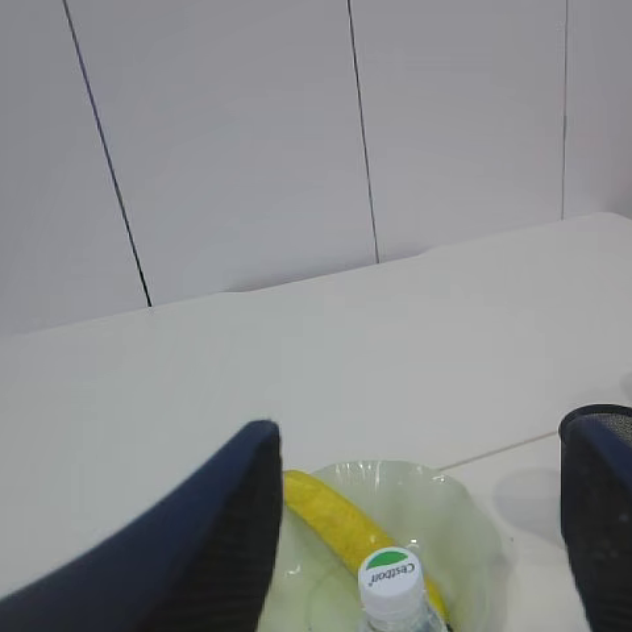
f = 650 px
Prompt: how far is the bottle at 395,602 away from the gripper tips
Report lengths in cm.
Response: 22.3 cm away.

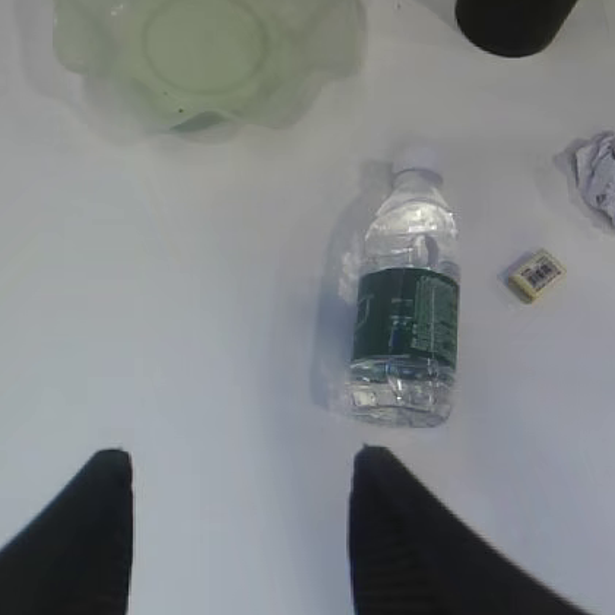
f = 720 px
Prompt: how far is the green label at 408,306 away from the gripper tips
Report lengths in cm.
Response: 30.6 cm away.

